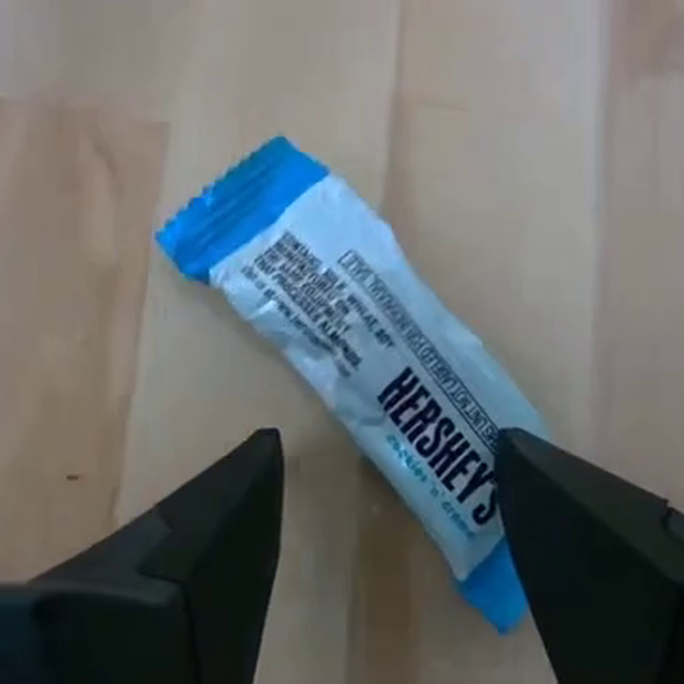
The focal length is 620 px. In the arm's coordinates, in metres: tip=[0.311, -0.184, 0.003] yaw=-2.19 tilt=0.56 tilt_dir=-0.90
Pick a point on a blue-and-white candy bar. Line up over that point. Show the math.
Blue-and-white candy bar: at (360, 371)
Spot straight below the gripper: (393, 455)
Error right in the image ≈ -0.007 m
Error up in the image ≈ 0.013 m
Image right, in the arm's axes = (cos(yaw), sin(yaw)) = (cos(-2.19), sin(-2.19)) = (-0.580, -0.814)
Image up, in the arm's axes = (-sin(yaw), cos(yaw)) = (0.814, -0.580)
Move = error right × image right + error up × image up = -0.007 × (-0.580, -0.814) + 0.013 × (0.814, -0.580) = (0.015, -0.002) m
Goal = tip + move = (0.311, -0.184) + (0.015, -0.002) = (0.326, -0.186) m
Length of the move = √(0.015² + (-0.002)²) = 0.015 m
Lined up already (within 0.02 m)? 0.015 < 0.02, so yes
